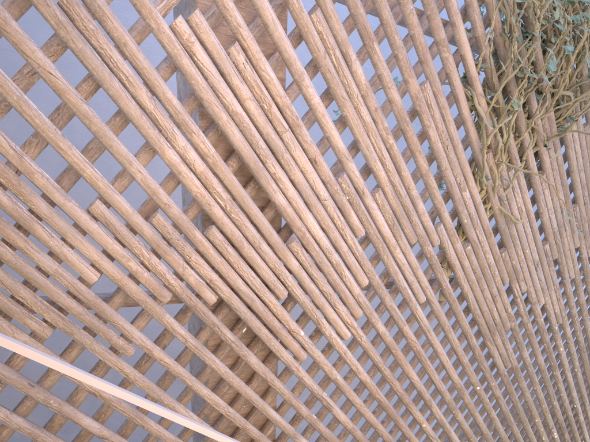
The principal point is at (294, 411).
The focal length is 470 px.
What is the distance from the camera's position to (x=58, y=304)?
1020mm

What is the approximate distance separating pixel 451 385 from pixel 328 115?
1.25 metres

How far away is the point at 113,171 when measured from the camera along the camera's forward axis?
2341 mm

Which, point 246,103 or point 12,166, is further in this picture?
point 246,103

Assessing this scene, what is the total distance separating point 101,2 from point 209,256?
0.50 metres

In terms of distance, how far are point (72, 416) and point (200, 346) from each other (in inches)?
13.9

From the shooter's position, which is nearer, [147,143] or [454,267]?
[147,143]

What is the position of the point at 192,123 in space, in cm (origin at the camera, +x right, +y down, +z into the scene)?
(-23, -64, 105)

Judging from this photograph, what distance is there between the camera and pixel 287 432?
1.53 meters

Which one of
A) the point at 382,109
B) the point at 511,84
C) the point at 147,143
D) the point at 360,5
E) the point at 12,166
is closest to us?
the point at 12,166

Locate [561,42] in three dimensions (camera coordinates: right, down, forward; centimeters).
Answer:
(83, -115, 147)

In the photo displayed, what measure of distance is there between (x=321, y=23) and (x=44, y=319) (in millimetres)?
964

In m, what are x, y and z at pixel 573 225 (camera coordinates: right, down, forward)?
(1.24, -0.83, 2.11)

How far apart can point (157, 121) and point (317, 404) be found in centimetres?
258

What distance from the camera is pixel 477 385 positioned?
2.09m

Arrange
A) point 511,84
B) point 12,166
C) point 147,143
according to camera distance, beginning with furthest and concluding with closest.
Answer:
1. point 511,84
2. point 147,143
3. point 12,166

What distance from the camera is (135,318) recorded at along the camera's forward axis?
1.19 metres

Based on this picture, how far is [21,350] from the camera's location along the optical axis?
0.48 metres

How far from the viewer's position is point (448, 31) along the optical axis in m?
1.44

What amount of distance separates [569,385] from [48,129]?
270cm

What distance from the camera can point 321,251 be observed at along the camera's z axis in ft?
4.56

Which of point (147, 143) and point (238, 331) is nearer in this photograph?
point (147, 143)

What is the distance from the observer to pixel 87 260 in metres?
2.42
